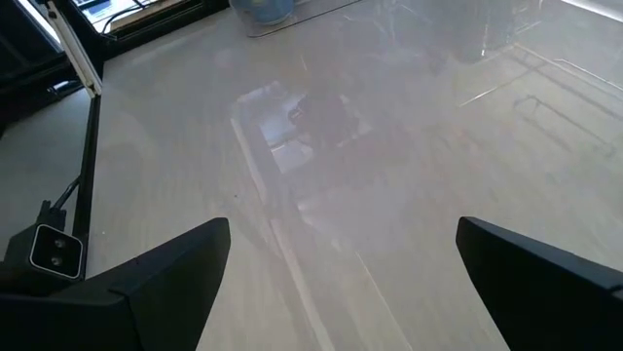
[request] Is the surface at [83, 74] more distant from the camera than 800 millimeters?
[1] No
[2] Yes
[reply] [1] No
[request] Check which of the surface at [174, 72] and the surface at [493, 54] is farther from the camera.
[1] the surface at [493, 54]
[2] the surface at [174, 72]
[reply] [2] the surface at [174, 72]
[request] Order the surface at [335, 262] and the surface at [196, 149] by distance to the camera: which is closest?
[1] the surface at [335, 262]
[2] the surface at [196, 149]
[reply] [1] the surface at [335, 262]
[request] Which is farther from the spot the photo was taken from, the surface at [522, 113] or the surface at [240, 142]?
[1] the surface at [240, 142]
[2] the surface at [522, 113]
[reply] [1] the surface at [240, 142]
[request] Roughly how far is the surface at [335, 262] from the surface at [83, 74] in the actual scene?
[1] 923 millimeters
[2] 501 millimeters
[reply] [2] 501 millimeters
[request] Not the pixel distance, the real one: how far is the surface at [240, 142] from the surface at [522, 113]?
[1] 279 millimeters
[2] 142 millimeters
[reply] [1] 279 millimeters
